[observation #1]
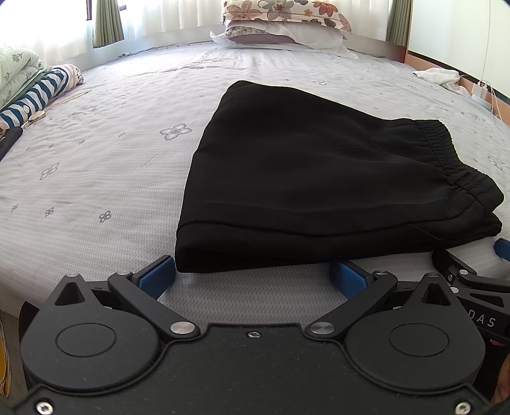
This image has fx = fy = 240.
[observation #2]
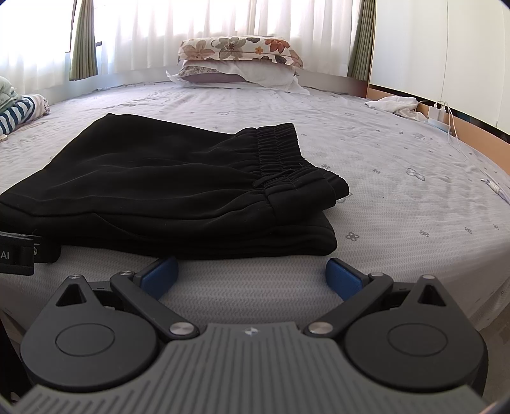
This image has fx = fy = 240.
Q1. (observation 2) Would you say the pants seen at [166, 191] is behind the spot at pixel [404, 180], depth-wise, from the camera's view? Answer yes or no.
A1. No.

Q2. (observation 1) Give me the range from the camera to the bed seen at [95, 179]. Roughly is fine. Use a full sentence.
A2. The bed seen at [95, 179] lies at roughly 9in from the camera.

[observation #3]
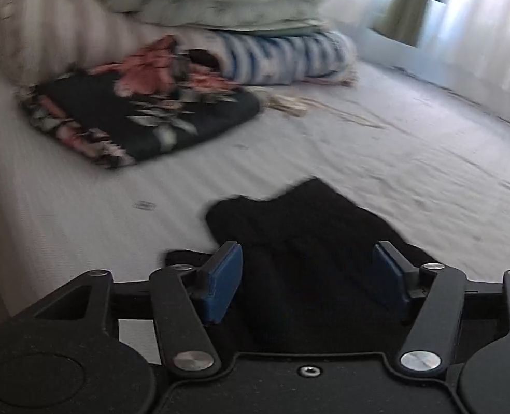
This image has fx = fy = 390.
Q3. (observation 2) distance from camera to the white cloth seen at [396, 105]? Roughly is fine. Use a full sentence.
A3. In camera coordinates, the white cloth seen at [396, 105] has a depth of 38in.

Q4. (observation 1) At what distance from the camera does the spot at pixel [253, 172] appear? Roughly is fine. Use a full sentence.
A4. As far as I can tell, the spot at pixel [253, 172] is 8in from the camera.

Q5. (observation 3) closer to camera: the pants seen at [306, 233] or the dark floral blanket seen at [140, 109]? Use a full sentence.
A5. Looking at the pants seen at [306, 233] and the dark floral blanket seen at [140, 109], the camera sits closer to the pants.

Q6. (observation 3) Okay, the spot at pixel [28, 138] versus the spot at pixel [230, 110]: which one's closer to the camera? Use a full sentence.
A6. Looking at the spot at pixel [28, 138] and the spot at pixel [230, 110], what sits nearer the lens is the spot at pixel [28, 138].

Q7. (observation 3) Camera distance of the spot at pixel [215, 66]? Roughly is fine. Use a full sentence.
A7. The spot at pixel [215, 66] is at a depth of 21in.

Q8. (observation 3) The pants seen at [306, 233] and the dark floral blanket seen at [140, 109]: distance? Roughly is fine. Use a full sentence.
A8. Between the pants seen at [306, 233] and the dark floral blanket seen at [140, 109], the distance is 10in.

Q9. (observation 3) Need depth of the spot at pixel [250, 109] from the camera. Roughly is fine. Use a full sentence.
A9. The image puts the spot at pixel [250, 109] at a depth of 20in.

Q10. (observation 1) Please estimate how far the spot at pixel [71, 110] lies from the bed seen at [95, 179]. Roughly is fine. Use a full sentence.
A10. The Euclidean distance from the spot at pixel [71, 110] to the bed seen at [95, 179] measures 17in.

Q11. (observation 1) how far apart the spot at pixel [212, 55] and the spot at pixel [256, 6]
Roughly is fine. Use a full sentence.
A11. A straight line from the spot at pixel [212, 55] to the spot at pixel [256, 6] would be 18in long.

